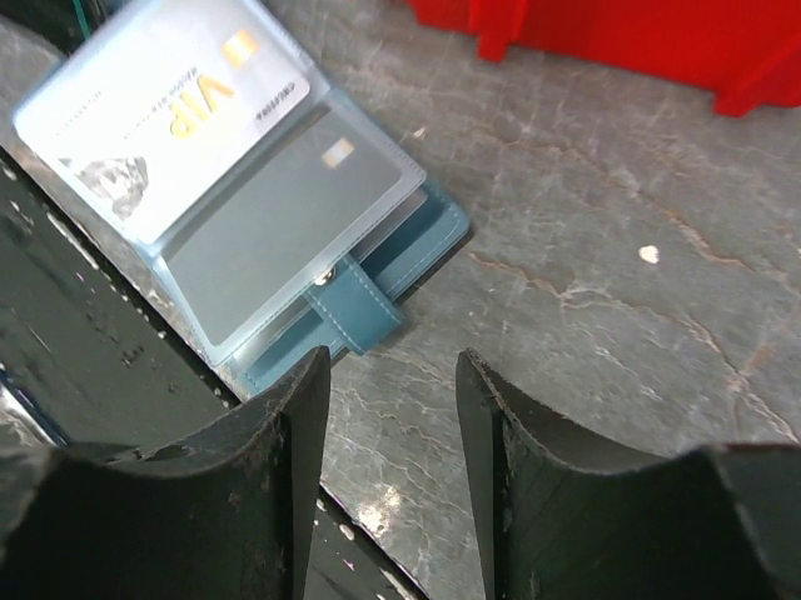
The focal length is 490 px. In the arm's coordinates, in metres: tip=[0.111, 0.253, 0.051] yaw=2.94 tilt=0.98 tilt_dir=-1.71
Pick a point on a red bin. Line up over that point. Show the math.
Red bin: pixel (735, 49)
Spot straight below the gripper: (401, 357)
Error right in the image ≈ 0.111 m
Error up in the image ≈ 0.097 m
Image right, in the arm's axes = (cos(yaw), sin(yaw)) = (cos(2.94), sin(2.94)) = (-0.980, 0.200)
Image up, in the arm's axes = (-sin(yaw), cos(yaw)) = (-0.200, -0.980)
Move = error right × image right + error up × image up = 0.111 × (-0.980, 0.200) + 0.097 × (-0.200, -0.980) = (-0.128, -0.073) m
Target = tip + move = (0.111, 0.253) + (-0.128, -0.073) = (-0.017, 0.180) m
Distance to move = √((-0.128)² + (-0.073)²) = 0.147 m
Already lined up (within 0.02 m)? 0.147 ≥ 0.02, so no
